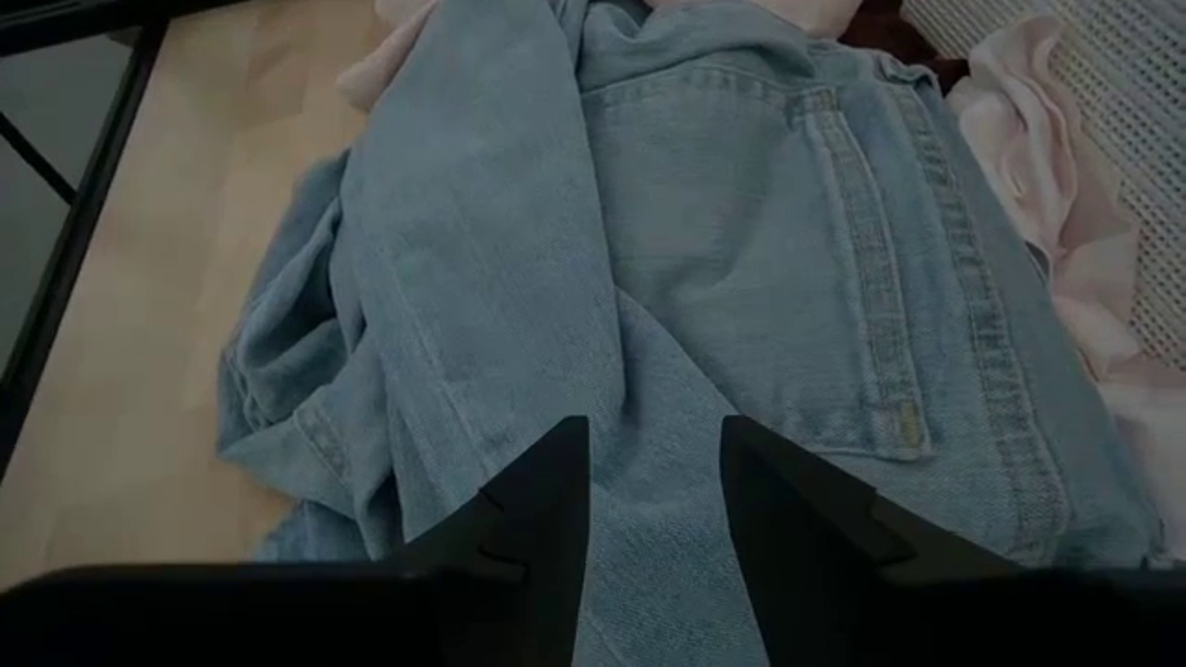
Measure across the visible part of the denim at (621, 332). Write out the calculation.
Real size ≈ 27.8 cm
Endpoints: (236, 332), (1062, 332)
Size in pixels = 1062 - 236 = 826 px
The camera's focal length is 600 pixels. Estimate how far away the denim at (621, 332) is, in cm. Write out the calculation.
Distance from the camera = focal length · real size / size in pixels = 600 · 27.8 / 826 = 20.2 cm
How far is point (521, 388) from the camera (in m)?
0.185
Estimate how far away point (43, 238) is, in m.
0.343
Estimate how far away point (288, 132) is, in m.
0.370
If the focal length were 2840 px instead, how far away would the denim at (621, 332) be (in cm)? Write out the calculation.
Distance from the camera = focal length · real size / size in pixels = 2840 · 27.8 / 826 = 95.6 cm
